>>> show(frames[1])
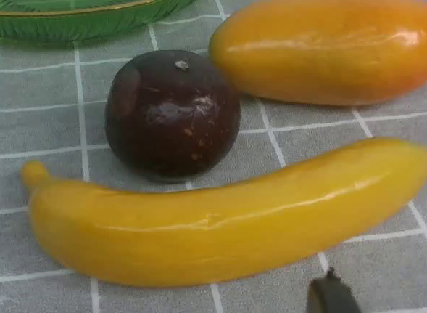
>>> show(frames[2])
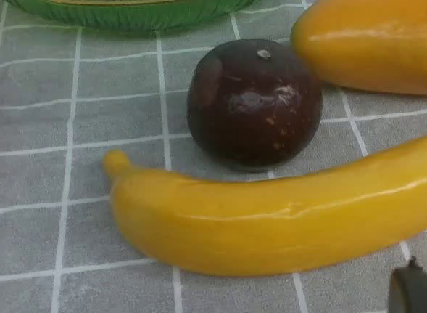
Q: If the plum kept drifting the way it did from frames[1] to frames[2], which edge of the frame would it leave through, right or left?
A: Right
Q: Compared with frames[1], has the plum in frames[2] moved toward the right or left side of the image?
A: Right
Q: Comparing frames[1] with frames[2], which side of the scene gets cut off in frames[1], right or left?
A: Left
